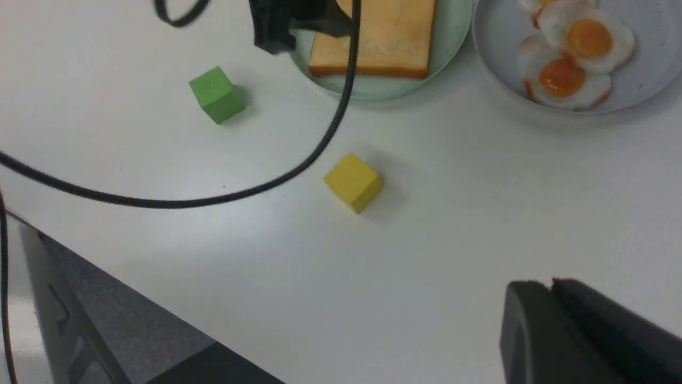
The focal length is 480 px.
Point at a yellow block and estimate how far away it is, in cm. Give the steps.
Pixel: (354, 182)
Endpoints: (336, 165), (372, 199)
Size in pixels = √((372 - 336)² + (199 - 165)²) = 50 px
Real size ≈ 4.4 cm
Depth = focal length × real size / size in pixels = 480 × 4.4 / 50 = 42.2 cm
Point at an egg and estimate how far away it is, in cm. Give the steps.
Pixel: (567, 88)
Endpoints: (518, 56), (597, 104)
Size in pixels = √((597 - 518)² + (104 - 56)²) = 92 px
Real size ≈ 8.3 cm
Depth = focal length × real size / size in pixels = 480 × 8.3 / 92 = 43.3 cm
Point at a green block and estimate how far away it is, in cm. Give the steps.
Pixel: (221, 104)
Endpoints: (199, 105), (233, 86)
Size in pixels = √((233 - 199)² + (105 - 86)²) = 39 px
Real size ≈ 3.7 cm
Depth = focal length × real size / size in pixels = 480 × 3.7 / 39 = 45.5 cm
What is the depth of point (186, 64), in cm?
52.6
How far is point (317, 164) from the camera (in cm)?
46.2
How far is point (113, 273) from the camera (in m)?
0.467
